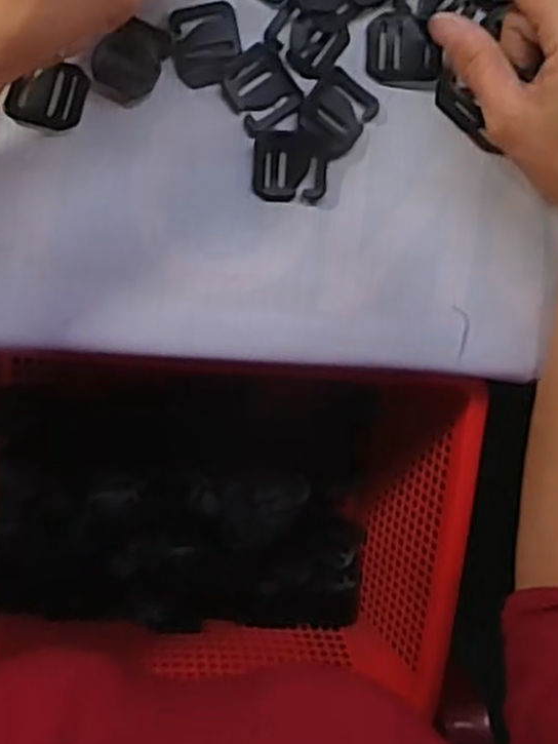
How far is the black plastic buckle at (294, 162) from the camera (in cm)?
36.6
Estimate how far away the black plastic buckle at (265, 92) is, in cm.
36.2
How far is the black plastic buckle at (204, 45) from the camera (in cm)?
35.8
